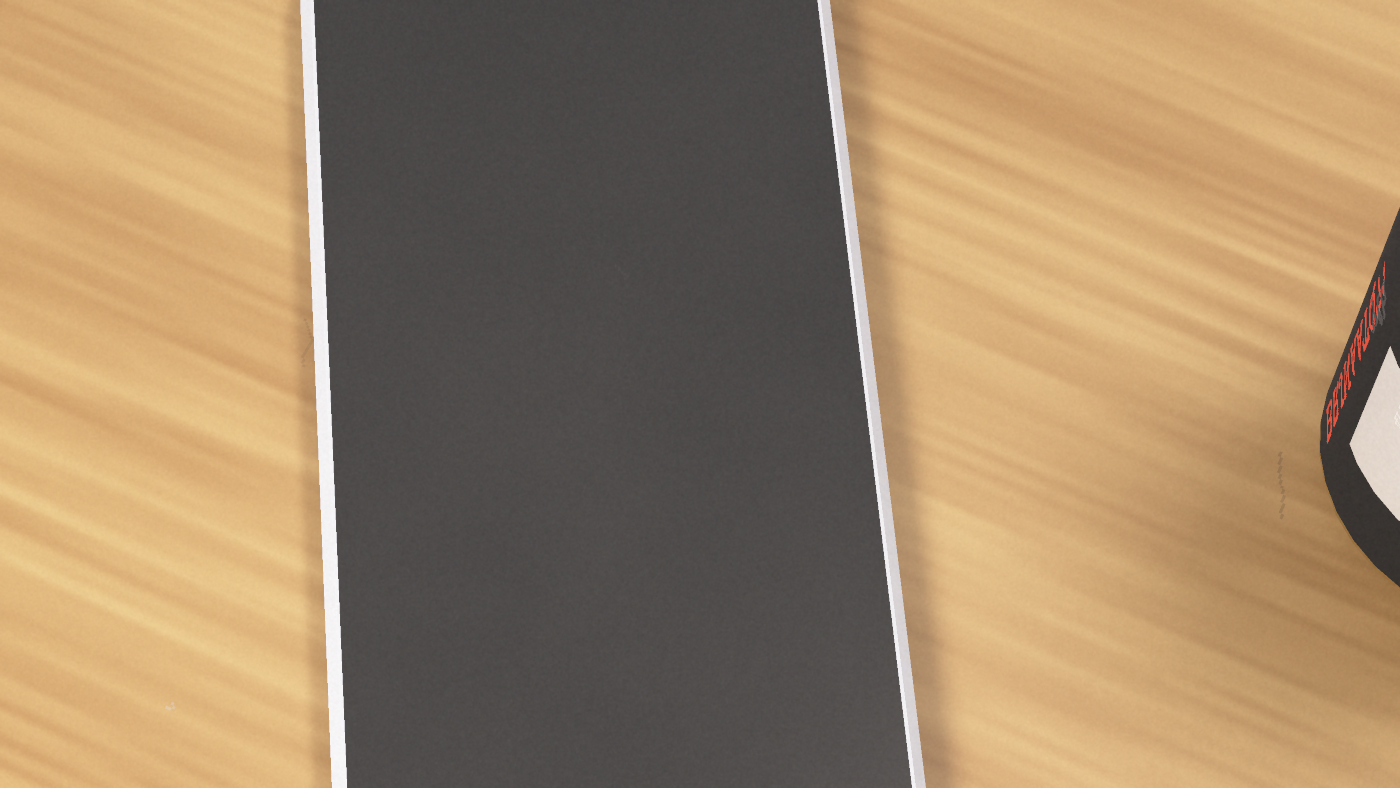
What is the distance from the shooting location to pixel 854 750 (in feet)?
1.551

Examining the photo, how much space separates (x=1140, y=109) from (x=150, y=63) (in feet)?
0.471

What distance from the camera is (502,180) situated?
0.512 m

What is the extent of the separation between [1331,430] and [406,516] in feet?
0.409

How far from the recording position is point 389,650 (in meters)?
0.477

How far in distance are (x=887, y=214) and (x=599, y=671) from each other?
0.281 ft

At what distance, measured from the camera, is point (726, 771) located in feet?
1.545

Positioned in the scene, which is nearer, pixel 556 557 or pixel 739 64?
pixel 556 557

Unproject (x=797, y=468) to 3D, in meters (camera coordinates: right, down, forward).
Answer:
(0.013, 0.010, 0.492)

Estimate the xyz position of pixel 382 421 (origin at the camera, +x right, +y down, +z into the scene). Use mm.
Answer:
(-43, 4, 493)

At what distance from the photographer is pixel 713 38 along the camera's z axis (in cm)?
52.4

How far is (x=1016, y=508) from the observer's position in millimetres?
499

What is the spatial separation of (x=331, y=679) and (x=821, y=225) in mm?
95

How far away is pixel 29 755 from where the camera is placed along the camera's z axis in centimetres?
47.8

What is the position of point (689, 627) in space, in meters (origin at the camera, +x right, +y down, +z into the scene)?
(-0.001, 0.031, 0.480)

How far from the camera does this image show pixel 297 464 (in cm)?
49.9

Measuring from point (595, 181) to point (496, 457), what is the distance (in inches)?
1.79

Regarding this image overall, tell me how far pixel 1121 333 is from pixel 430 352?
3.82 inches

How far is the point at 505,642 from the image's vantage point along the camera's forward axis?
0.478 meters
